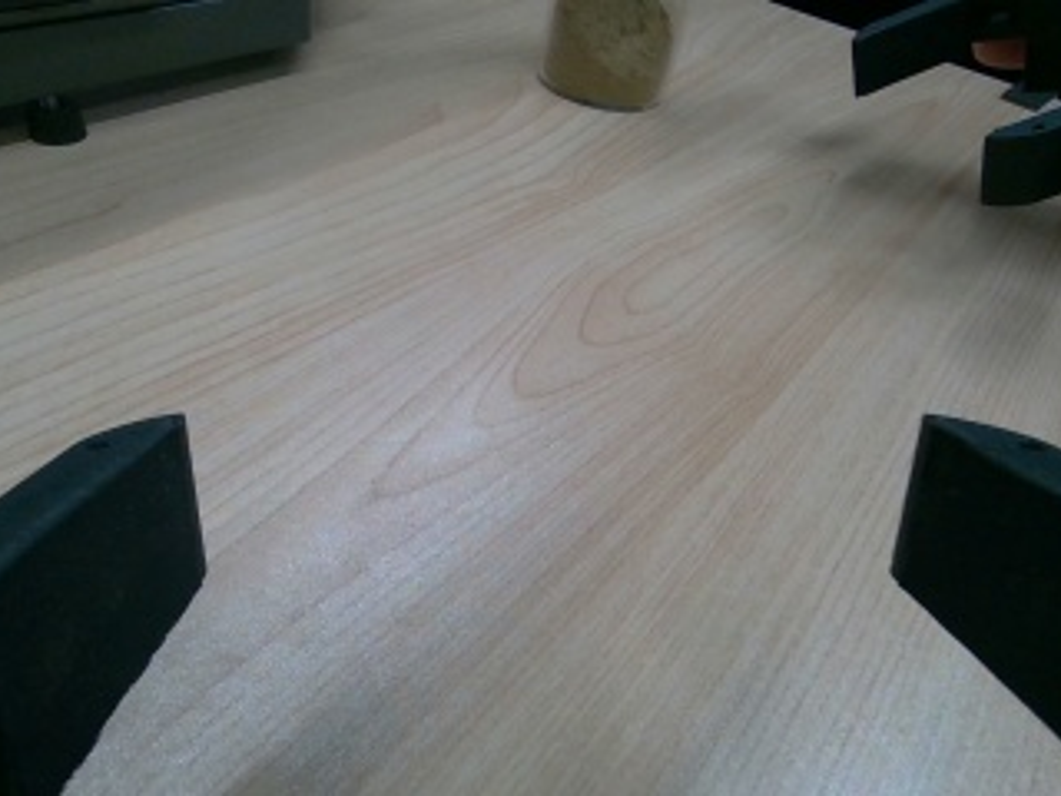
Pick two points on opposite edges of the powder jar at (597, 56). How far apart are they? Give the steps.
True span ≈ 7.5 cm
Edges: (545, 56), (671, 56)
Apparent span = 671 − 545 = 126 px
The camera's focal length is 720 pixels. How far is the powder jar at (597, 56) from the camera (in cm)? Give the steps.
Distance from the camera = focal length × true span / apparent span = 720 × 7.5 / 126 = 42.9 cm
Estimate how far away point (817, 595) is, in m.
0.210
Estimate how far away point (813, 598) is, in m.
0.209
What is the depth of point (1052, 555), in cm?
7.4
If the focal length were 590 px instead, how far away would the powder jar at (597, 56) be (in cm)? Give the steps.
Distance from the camera = focal length × true span / apparent span = 590 × 7.5 / 126 = 35.1 cm
